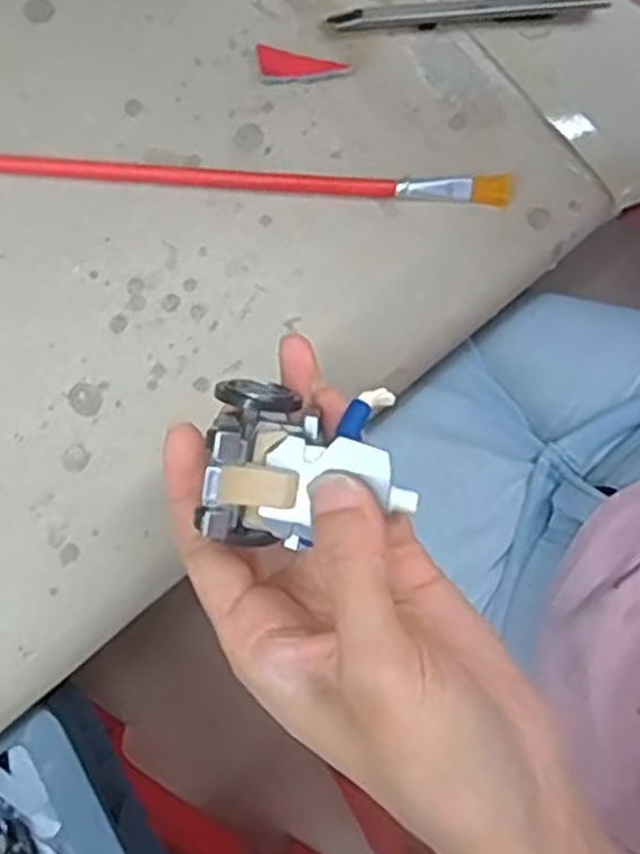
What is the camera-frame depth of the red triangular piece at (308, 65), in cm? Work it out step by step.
Edge pixels: (254, 48), (349, 70)
Real size parallel to the image plane ≈ 4.3 cm
Apparent size = sqrt((349 - 254)^2 + (70 - 48)^2) = 98 px
Focal length ≈ 860 px
Depth = focal length * real size / apparent size = 860 * 4.3 / 98 = 37.7 cm
